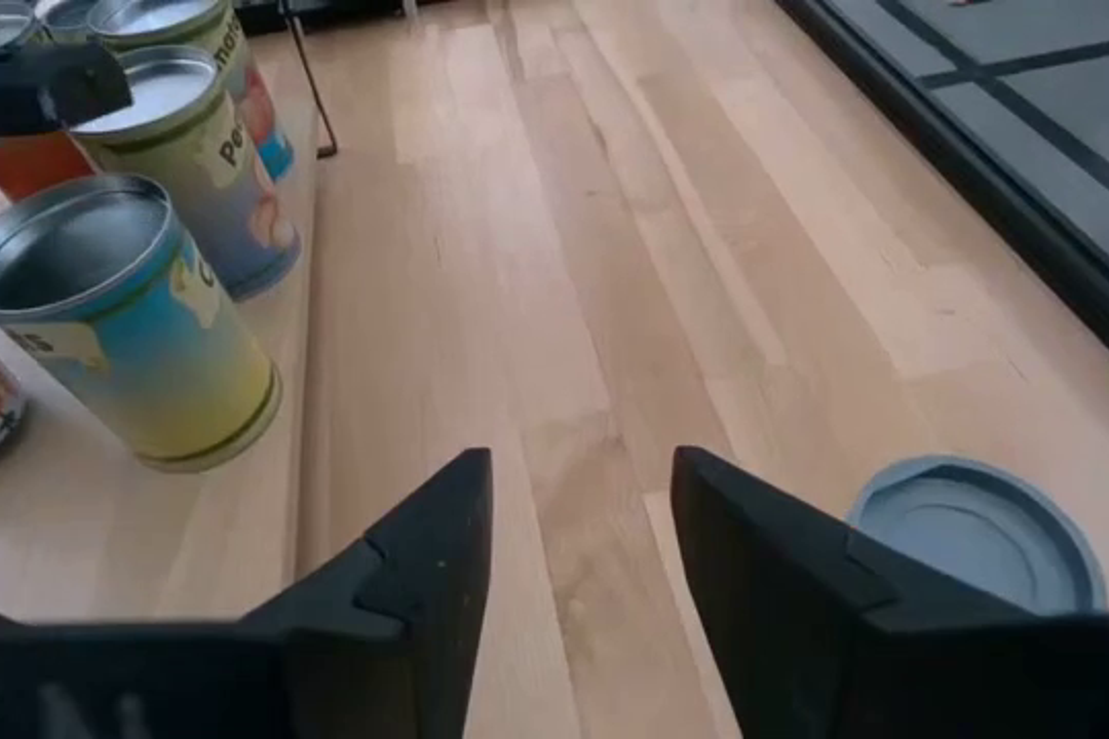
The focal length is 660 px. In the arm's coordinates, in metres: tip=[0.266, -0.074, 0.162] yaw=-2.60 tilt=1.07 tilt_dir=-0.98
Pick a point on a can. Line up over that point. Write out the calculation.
Can: at (85, 269)
Going straight down, the gripper lands at: (605, 728)
Gap right in the image ≈ -0.164 m
Gap up in the image ≈ 0.111 m
Image right, in the arm's axes = (cos(yaw), sin(yaw)) = (cos(-2.60), sin(-2.60)) = (-0.857, -0.516)
Image up, in the arm's axes = (-sin(yaw), cos(yaw)) = (0.516, -0.857)
Move = gap right · image right + gap up · image up = -0.164 · (-0.857, -0.516) + 0.111 · (0.516, -0.857) = (0.198, -0.011) m
New position = tip + move = (0.266, -0.074) + (0.198, -0.011) = (0.464, -0.085) m
Length of the move = √(0.198² + (-0.011)²) = 0.198 m
Lined up before moving (within 0.02 m)? 0.198 ≥ 0.02, so no
